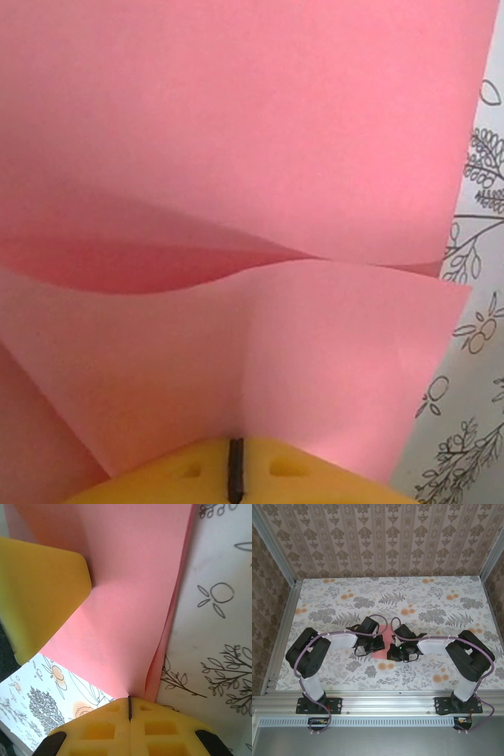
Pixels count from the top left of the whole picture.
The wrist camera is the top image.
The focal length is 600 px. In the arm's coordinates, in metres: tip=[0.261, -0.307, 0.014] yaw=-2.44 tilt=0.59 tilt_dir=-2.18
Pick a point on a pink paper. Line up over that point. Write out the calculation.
Pink paper: pixel (141, 65)
Spot straight below the gripper: (227, 461)
Error right in the image ≈ -0.011 m
Error up in the image ≈ 0.060 m
Image right, in the arm's axes = (cos(yaw), sin(yaw)) = (cos(-2.44), sin(-2.44)) = (-0.764, -0.645)
Image up, in the arm's axes = (-sin(yaw), cos(yaw)) = (0.645, -0.764)
Move = error right × image right + error up × image up = -0.011 × (-0.764, -0.645) + 0.060 × (0.645, -0.764) = (0.047, -0.039) m
New position = tip + move = (0.261, -0.307) + (0.047, -0.039) = (0.308, -0.346) m
Length of the move = √(0.047² + (-0.039)²) = 0.061 m
Lined up to begin with (within 0.02 m)? 0.061 ≥ 0.02, so no
